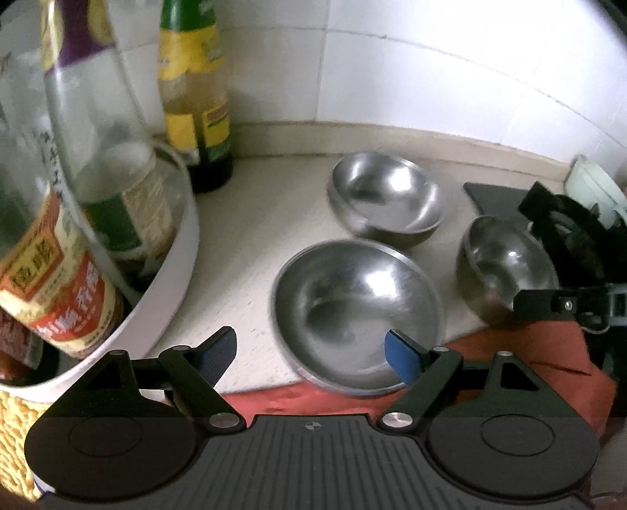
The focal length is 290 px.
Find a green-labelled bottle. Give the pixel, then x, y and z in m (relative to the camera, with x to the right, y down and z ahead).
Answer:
[196, 98], at (-0.103, -0.148, 0.216)

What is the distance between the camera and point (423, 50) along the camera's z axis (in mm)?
268

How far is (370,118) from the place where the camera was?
1.137ft

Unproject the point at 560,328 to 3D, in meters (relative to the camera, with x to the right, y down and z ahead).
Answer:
(0.247, 0.064, 0.207)

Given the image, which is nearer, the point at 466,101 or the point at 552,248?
the point at 552,248

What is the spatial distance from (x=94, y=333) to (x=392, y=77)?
39.0cm

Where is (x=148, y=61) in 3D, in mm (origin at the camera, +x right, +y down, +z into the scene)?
(-181, -225, 228)

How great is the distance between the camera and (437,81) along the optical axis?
11.96 inches

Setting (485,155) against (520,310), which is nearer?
(520,310)

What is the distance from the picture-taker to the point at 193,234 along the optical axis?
0.226 metres

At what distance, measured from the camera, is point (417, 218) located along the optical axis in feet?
0.893

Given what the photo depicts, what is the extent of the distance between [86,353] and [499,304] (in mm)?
287

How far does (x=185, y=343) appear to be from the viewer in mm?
207

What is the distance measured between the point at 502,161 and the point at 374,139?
0.251 metres

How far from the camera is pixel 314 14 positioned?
226 mm

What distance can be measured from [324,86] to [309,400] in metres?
0.327

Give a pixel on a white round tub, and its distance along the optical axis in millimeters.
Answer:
(167, 298), 192 millimeters

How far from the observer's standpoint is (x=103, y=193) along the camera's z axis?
0.128 m

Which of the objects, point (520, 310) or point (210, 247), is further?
point (210, 247)
